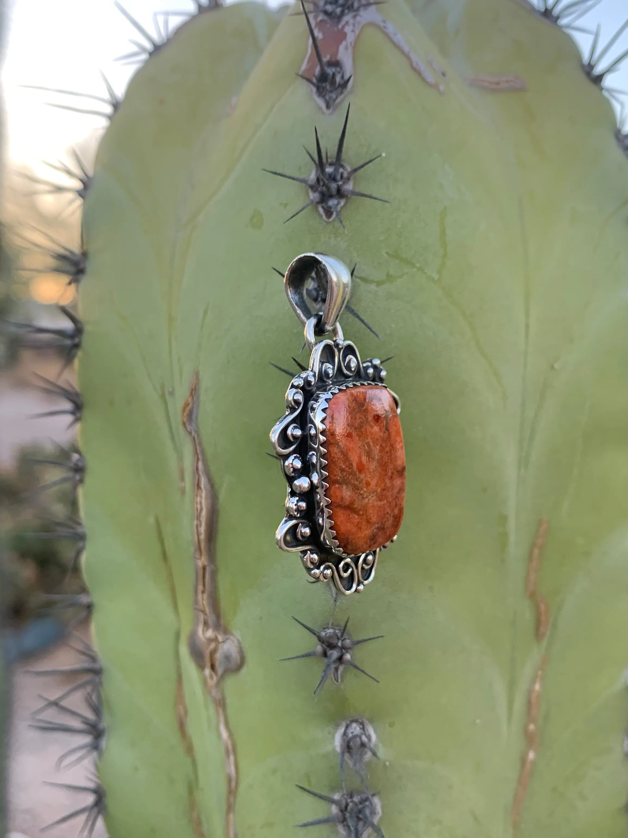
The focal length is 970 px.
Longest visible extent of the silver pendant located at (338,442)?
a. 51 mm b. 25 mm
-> a
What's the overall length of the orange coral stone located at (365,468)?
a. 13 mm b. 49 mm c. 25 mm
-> c
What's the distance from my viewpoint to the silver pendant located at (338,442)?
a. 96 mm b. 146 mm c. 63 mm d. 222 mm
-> b
